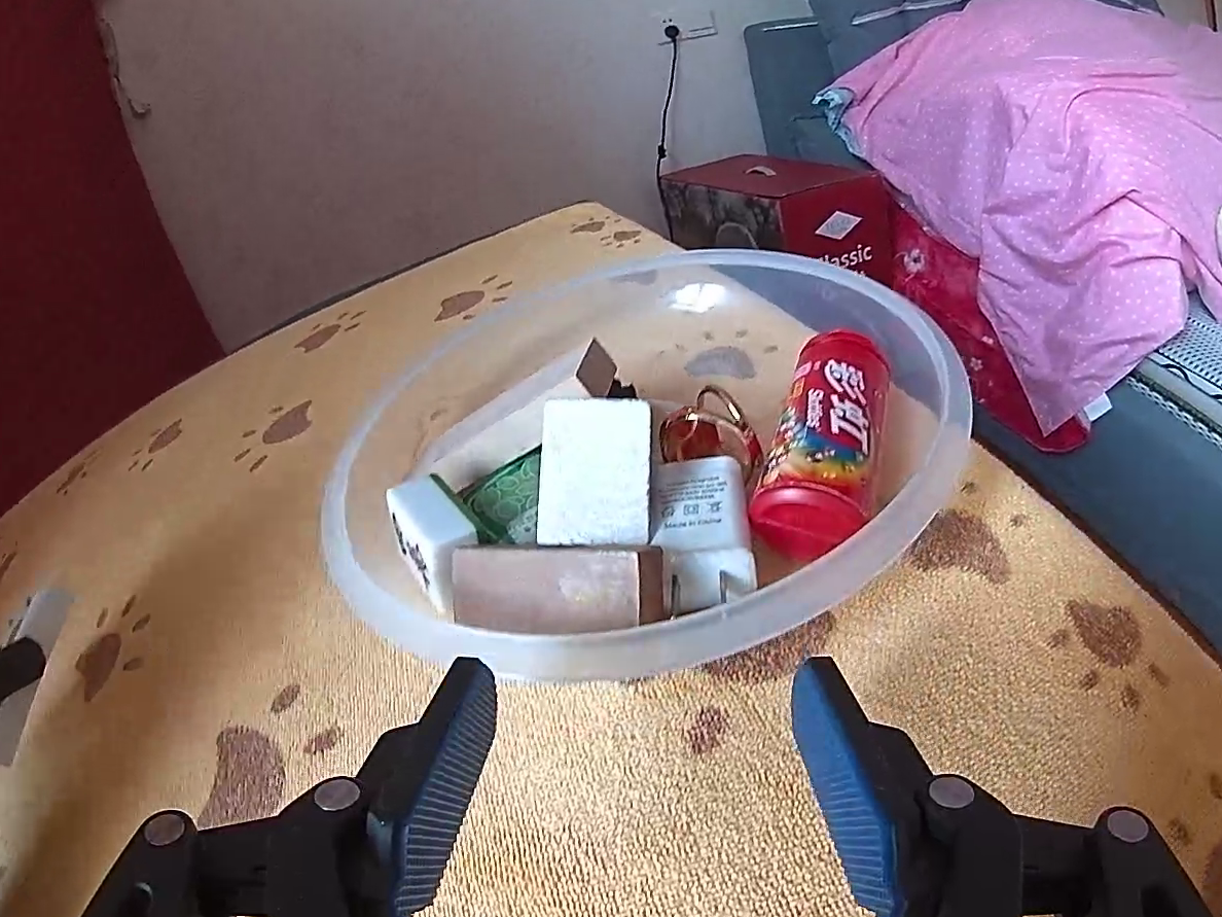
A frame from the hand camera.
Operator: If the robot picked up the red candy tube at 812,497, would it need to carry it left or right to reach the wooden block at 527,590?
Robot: Left
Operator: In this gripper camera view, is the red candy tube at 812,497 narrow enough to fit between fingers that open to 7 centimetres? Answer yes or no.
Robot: Yes
